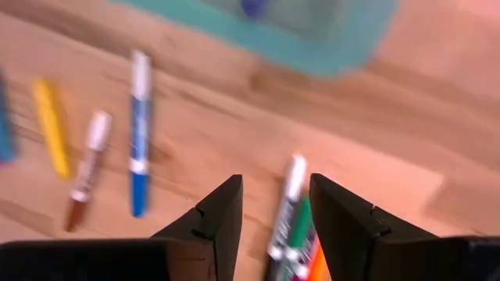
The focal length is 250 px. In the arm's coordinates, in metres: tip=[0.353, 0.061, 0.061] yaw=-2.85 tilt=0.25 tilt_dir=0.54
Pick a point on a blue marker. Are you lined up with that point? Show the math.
Blue marker: pixel (141, 67)
Where the gripper would land: (295, 128)
Error right in the image: about -0.100 m
Error up in the image: about 0.037 m
Image right, in the arm's axes = (cos(yaw), sin(yaw)) = (cos(-2.85), sin(-2.85)) = (-0.958, -0.287)
Image up, in the arm's axes = (-sin(yaw), cos(yaw)) = (0.287, -0.958)
Move = error right * image right + error up * image up = -0.100 * (-0.958, -0.287) + 0.037 * (0.287, -0.958) = (0.106, -0.007) m
Goal = tip + move = (0.353, 0.061) + (0.106, -0.007) = (0.459, 0.054) m
Distance to move = sqrt(0.106^2 + (-0.007)^2) = 0.106 m
Lined up (within 0.02 m)? 0.106 >= 0.02, so no
